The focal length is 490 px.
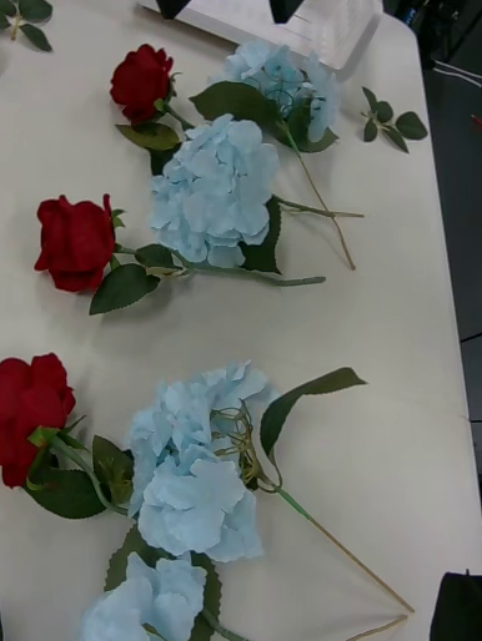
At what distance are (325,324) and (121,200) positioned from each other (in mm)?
258

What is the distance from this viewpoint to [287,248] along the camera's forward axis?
57.9 centimetres

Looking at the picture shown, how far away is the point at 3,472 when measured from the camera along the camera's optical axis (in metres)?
0.34

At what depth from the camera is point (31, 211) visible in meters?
0.48

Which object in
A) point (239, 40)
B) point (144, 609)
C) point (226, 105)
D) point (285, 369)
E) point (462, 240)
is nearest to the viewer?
point (144, 609)

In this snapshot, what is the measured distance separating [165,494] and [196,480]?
0.088 ft

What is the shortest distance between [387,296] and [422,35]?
0.83 meters

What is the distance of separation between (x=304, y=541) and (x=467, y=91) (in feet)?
10.01

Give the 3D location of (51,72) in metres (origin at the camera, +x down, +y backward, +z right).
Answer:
(-0.301, -0.595, -0.229)

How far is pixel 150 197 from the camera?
0.55 m

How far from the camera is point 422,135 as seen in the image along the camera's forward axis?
819mm

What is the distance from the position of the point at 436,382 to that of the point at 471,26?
3.37 metres

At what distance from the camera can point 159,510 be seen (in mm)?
310

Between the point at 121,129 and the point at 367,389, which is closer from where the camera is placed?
the point at 367,389

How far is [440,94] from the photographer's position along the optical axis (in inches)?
105.85

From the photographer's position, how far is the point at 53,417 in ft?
1.09

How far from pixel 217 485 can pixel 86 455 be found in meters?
0.14

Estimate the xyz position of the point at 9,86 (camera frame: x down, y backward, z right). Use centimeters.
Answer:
(-26.8, -55.9, -26.5)

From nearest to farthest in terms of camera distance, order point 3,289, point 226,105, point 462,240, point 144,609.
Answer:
point 144,609
point 3,289
point 226,105
point 462,240

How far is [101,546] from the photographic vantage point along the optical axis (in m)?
0.35

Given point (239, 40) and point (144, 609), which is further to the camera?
point (239, 40)

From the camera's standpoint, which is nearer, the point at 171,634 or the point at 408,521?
the point at 171,634

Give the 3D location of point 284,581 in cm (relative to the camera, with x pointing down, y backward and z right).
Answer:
(20.9, -38.0, 3.5)
